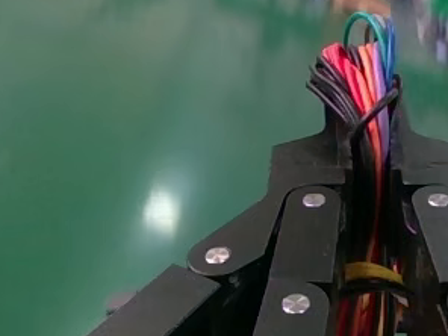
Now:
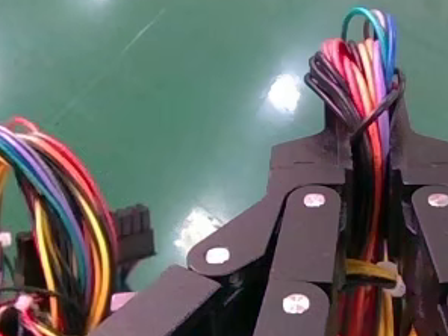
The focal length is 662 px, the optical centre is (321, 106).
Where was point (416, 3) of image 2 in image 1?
[269, 104]
